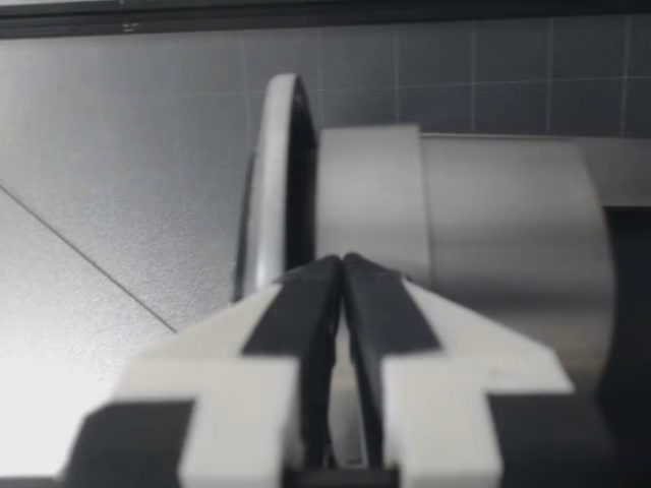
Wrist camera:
Input: Estimate the camera's range to pixel <520, 196>. Use m. No need to be exact. Just the number.
Output: 0.18
Input: need distance pixel <423, 241> to pixel <251, 80>
Use m. No need to be exact. Just the number.
Output: 0.28
Input: How far away from the viewer does pixel <251, 80> sit? Use m. No need to be exact. Just the number.
Output: 0.42
Input: What distance separates pixel <431, 217> from pixel <39, 215>? Use m. No need to be exact. Just the number.
Output: 0.36
Input: Where along the depth axis is pixel <423, 241>, counting from the camera? Use m. No need to be exact. Just the number.
Output: 0.17
Input: I'd like the distance from the camera to pixel <187, 80>. Use m. No need to be exact. Just the number.
Output: 0.42
Input: Please tell me the depth of pixel <469, 41> as seen from the camera. Use m. No need to be exact. Just the number.
Output: 0.40
